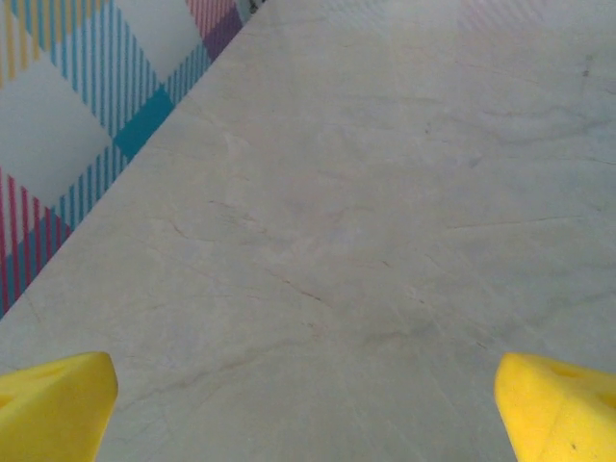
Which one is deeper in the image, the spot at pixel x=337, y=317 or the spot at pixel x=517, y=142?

spot at pixel x=517, y=142

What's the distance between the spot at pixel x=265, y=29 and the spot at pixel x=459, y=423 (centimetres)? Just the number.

39.5

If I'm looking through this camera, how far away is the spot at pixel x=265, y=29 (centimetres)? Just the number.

39.7

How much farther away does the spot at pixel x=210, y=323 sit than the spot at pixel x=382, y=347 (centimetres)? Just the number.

2.7

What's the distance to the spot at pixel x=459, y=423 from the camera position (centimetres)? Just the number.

15.3

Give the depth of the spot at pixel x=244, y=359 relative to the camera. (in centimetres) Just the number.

18.9

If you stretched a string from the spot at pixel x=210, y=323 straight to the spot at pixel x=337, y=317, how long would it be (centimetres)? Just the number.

6.9

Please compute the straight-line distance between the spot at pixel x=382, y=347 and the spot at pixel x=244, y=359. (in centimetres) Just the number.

6.8

